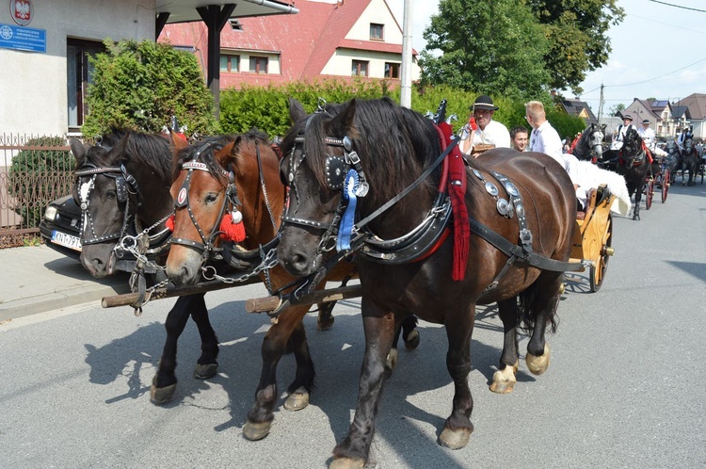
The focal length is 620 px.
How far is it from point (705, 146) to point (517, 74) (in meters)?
13.4

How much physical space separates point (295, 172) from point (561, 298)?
5.46 m

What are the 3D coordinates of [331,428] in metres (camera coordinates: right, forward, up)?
(-0.14, 3.98, -1.25)

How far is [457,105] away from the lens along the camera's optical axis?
55.0 ft

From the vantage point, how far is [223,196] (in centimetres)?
368

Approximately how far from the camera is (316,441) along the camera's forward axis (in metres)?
3.80

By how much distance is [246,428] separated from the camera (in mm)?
3805

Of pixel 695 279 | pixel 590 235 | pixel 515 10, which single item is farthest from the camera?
pixel 515 10

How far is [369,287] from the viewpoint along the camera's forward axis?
3.52 meters

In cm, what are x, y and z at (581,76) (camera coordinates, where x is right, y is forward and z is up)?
(1310, 3547, 905)

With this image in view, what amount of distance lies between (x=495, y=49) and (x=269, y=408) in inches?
1144

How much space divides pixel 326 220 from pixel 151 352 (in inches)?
121

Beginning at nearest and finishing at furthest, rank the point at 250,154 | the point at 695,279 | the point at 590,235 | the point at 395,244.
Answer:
the point at 395,244, the point at 250,154, the point at 590,235, the point at 695,279

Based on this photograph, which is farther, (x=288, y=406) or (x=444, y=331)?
(x=444, y=331)

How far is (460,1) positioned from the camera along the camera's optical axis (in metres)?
30.1

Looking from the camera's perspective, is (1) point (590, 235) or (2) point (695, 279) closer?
(1) point (590, 235)

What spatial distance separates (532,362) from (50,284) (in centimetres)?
560

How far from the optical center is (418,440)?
12.5ft

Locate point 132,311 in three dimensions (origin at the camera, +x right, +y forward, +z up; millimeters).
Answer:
(-2352, 6582, -817)

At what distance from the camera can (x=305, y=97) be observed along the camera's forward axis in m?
15.3

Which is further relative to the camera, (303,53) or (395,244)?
(303,53)

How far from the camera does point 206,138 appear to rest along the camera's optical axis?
3955 mm

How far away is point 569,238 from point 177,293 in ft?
10.4
